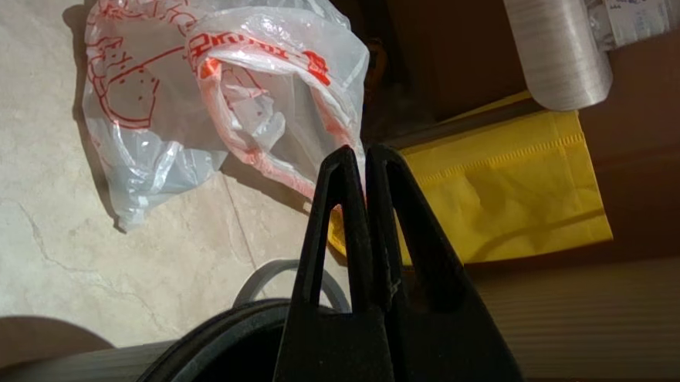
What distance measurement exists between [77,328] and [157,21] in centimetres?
27.1

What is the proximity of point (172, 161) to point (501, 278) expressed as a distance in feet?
1.750

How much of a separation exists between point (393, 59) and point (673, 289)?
572mm

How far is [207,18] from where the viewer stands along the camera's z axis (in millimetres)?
386

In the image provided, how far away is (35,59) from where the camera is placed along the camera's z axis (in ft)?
1.453

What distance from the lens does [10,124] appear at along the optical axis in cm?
41.1

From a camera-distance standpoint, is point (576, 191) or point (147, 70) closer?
point (147, 70)

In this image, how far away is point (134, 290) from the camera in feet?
1.536

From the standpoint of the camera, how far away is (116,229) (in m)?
0.473

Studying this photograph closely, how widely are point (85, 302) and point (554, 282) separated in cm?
59.5

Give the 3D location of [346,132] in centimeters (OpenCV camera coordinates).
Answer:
(0.6, -6.3, 53.8)

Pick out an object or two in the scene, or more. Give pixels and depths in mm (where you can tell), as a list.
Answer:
- bin [185, 364]
- full trash bag [208, 94]: 384 mm
- yellow fabric bag [508, 187]: 641 mm

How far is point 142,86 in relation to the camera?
44.1cm

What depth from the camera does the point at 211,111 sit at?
1.334ft

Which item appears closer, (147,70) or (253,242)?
(147,70)

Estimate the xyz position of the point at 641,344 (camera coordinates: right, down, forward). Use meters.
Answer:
(0.370, 0.189, 0.634)

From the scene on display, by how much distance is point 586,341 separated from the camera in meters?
0.671
